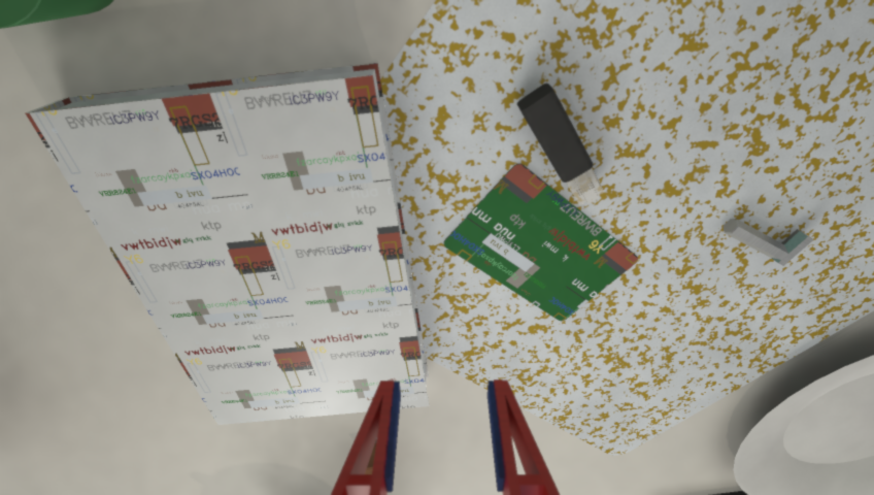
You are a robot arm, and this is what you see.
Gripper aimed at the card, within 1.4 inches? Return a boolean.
false
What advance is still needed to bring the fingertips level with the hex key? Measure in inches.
~3.7 inches
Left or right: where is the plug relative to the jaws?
right
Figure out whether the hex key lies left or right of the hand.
right
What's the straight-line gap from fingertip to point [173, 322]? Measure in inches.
~6.0 inches
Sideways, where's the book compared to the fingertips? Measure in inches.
left by 3.1 inches
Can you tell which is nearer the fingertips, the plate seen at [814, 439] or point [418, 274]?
point [418, 274]
